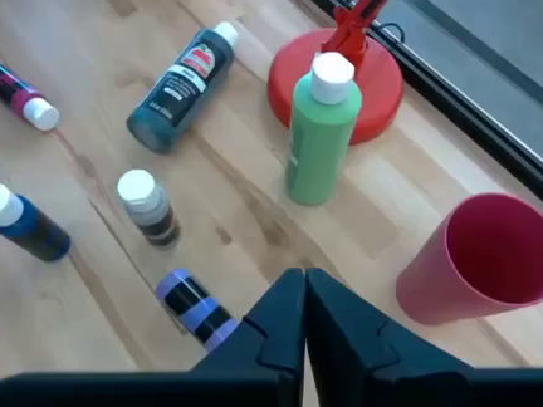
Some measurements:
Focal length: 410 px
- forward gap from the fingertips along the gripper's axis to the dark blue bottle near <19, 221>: 19.2 centimetres
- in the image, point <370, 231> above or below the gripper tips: Above
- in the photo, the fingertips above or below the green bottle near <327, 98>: Below
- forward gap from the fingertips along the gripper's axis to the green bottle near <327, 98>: 19.0 centimetres
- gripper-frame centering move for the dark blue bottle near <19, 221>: Left 20.4 centimetres, then down 5.5 centimetres
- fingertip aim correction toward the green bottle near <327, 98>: Right 2.5 centimetres, then up 3.5 centimetres
